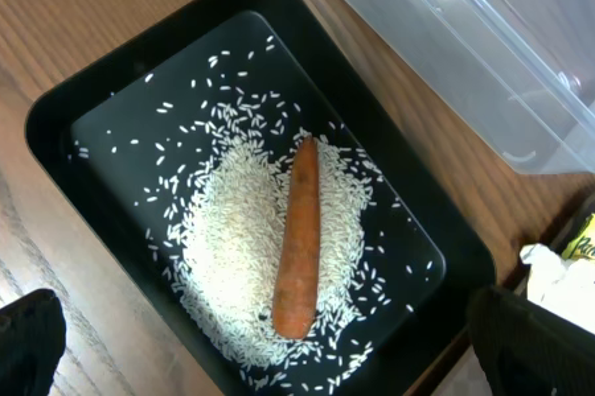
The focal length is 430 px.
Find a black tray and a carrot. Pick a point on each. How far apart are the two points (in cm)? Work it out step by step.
Black tray: pixel (250, 11), depth ~ 30.5 cm
Carrot: pixel (294, 302), depth ~ 26.2 cm
Difference in the image plane ~ 19.5 cm
Depth difference = 30.5 - 26.2 = 4.3 cm
Distance = sqrt(difference in the image plane**2 + depth difference**2) = sqrt(19.5**2 + 4.3**2) = 20.0 cm
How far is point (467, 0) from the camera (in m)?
0.239
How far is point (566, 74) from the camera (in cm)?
37.3
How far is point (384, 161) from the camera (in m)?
0.309
